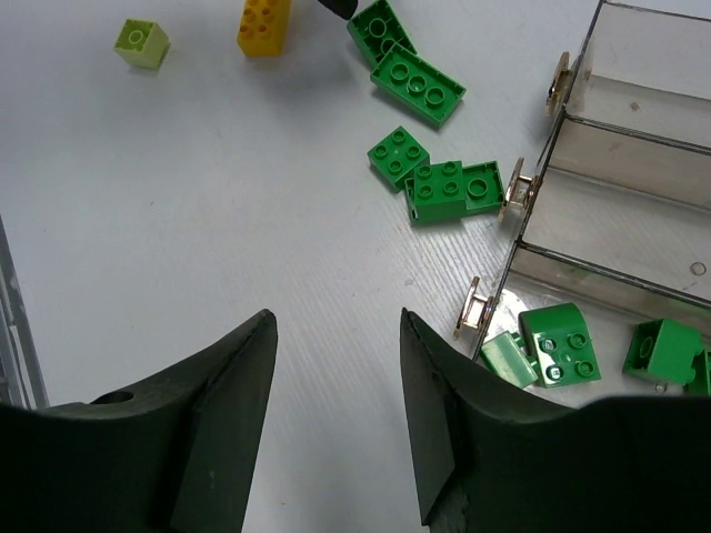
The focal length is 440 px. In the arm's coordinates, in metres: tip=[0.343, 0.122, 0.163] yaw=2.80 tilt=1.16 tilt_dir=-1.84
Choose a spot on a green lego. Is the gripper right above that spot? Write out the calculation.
Green lego: at (141, 44)
Where the gripper would land: (382, 355)
Gap right in the image: about -0.204 m
Gap up in the image: about 0.264 m
Image right, in the arm's axes = (cos(yaw), sin(yaw)) = (cos(2.80), sin(2.80)) = (-0.942, 0.335)
Image up, in the arm's axes = (-sin(yaw), cos(yaw)) = (-0.335, -0.942)
Move = gap right * image right + gap up * image up = -0.204 * (-0.942, 0.335) + 0.264 * (-0.335, -0.942) = (0.104, -0.317) m
New position = tip + move = (0.343, 0.122) + (0.104, -0.317) = (0.447, -0.195) m
Length of the move = sqrt(0.104^2 + (-0.317)^2) = 0.334 m
Lined up (within 0.02 m)? 0.334 >= 0.02, so no
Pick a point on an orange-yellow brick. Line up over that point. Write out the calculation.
Orange-yellow brick: at (258, 44)
Where the gripper would land: (382, 355)
Gap right in the image: about -0.097 m
Gap up in the image: about 0.248 m
Image right, in the arm's axes = (cos(yaw), sin(yaw)) = (cos(2.80), sin(2.80)) = (-0.942, 0.335)
Image up, in the arm's axes = (-sin(yaw), cos(yaw)) = (-0.335, -0.942)
Move = gap right * image right + gap up * image up = -0.097 * (-0.942, 0.335) + 0.248 * (-0.335, -0.942) = (0.008, -0.266) m
New position = tip + move = (0.343, 0.122) + (0.008, -0.266) = (0.351, -0.144) m
Length of the move = sqrt(0.008^2 + (-0.266)^2) = 0.266 m
Already lined up (within 0.02 m)? 0.266 >= 0.02, so no
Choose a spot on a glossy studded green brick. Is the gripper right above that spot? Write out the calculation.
Glossy studded green brick: at (396, 156)
Where the gripper would land: (382, 355)
Gap right in the image: about 0.013 m
Gap up in the image: about 0.135 m
Image right, in the arm's axes = (cos(yaw), sin(yaw)) = (cos(2.80), sin(2.80)) = (-0.942, 0.335)
Image up, in the arm's axes = (-sin(yaw), cos(yaw)) = (-0.335, -0.942)
Move = gap right * image right + gap up * image up = 0.013 * (-0.942, 0.335) + 0.135 * (-0.335, -0.942) = (-0.057, -0.123) m
New position = tip + move = (0.343, 0.122) + (-0.057, -0.123) = (0.286, -0.001) m
Length of the move = sqrt((-0.057)^2 + (-0.123)^2) = 0.136 m
Lined up (within 0.02 m)? 0.136 >= 0.02, so no
